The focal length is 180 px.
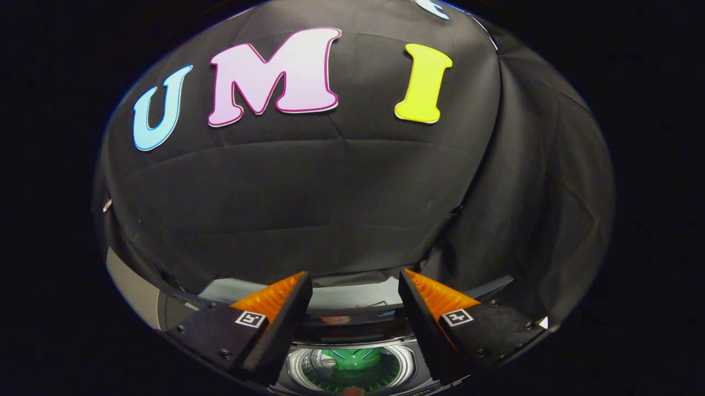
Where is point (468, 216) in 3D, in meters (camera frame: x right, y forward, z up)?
(0.509, 0.709, -0.061)

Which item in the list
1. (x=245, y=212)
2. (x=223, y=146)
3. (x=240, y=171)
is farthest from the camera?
(x=245, y=212)

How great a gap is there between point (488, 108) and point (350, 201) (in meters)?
0.68

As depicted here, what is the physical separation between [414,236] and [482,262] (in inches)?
14.76

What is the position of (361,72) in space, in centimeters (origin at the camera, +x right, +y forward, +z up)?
(1.0, 34.0, 38.9)

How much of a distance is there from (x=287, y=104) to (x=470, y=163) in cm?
68.5

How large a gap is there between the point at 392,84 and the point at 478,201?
62.5 centimetres

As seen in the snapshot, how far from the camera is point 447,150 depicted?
0.55 m

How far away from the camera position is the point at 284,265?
730 millimetres

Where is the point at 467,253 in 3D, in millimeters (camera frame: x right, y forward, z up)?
(532, 727, -266)

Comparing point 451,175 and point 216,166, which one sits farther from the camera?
point 451,175

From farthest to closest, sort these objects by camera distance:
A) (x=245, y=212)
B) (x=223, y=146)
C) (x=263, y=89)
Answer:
(x=245, y=212) > (x=223, y=146) > (x=263, y=89)

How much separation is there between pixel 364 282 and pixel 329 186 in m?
0.51

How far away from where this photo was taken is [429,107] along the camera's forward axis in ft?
1.43

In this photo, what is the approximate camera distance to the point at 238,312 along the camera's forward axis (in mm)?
65

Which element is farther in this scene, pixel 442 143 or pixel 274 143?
pixel 442 143

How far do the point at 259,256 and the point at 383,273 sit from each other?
567mm

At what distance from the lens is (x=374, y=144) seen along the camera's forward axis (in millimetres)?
498

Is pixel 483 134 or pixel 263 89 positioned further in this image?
pixel 483 134

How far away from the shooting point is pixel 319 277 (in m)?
0.73

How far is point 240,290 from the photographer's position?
617 millimetres

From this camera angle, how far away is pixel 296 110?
1.266ft

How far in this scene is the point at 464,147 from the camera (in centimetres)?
55.2
